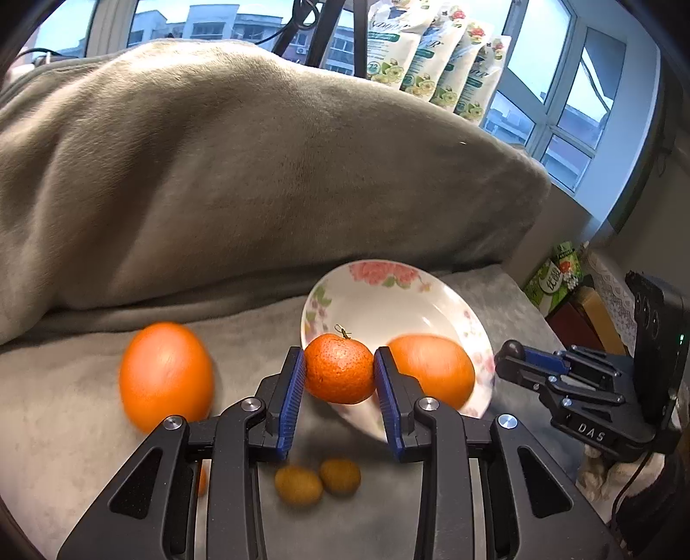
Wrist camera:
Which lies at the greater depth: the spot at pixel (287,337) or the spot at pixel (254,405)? the spot at pixel (287,337)
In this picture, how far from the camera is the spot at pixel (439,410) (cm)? 7.4 cm
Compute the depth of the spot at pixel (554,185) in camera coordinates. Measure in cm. 33.2 cm
